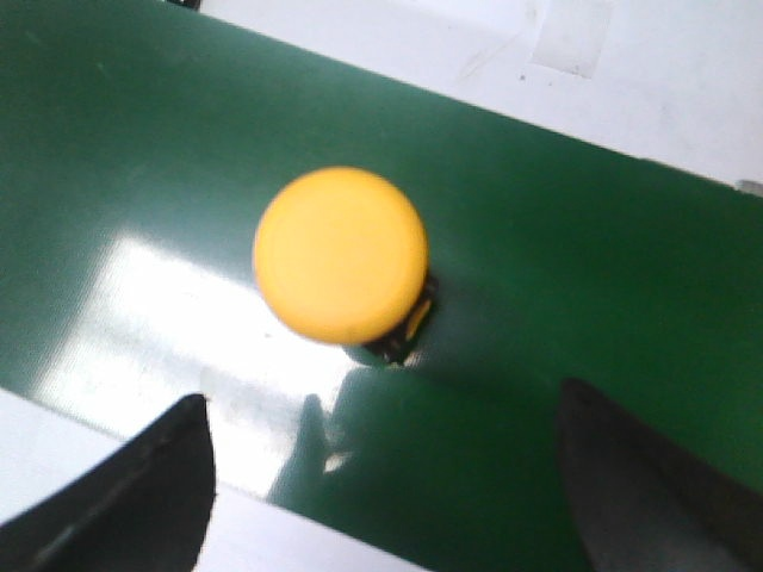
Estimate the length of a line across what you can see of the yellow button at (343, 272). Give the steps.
Actual span ≈ 3.4 cm
Edge pixels: (321, 341), (376, 175)
Apparent span = sqrt((376 - 321)^2 + (341 - 175)^2) = 175 px
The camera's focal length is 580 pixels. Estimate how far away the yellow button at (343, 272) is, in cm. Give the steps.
Depth = focal length * actual span / apparent span = 580 * 3.4 / 175 = 11.3 cm
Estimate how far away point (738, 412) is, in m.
0.18
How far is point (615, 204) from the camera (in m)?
0.20
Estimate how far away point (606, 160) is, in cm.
19.9
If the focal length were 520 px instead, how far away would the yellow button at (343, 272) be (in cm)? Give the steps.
Depth = focal length * actual span / apparent span = 520 * 3.4 / 175 = 10.1 cm
